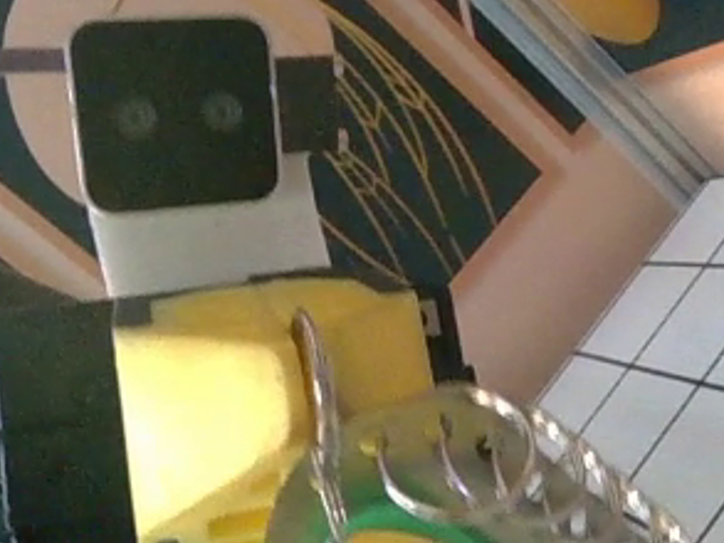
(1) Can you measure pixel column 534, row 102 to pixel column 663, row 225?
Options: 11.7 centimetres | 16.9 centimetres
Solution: 16.9 centimetres
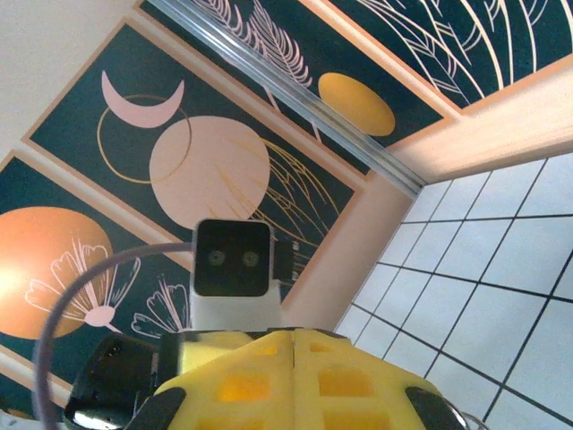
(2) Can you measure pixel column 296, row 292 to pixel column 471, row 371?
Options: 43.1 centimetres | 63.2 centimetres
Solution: 43.1 centimetres
